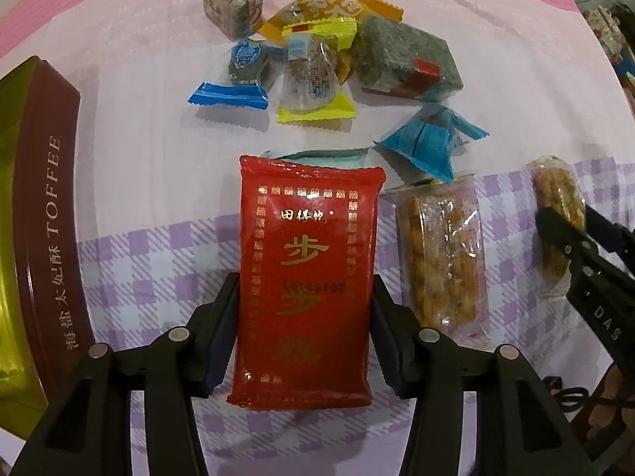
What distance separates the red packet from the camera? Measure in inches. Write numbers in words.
four inches

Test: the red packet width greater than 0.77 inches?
yes

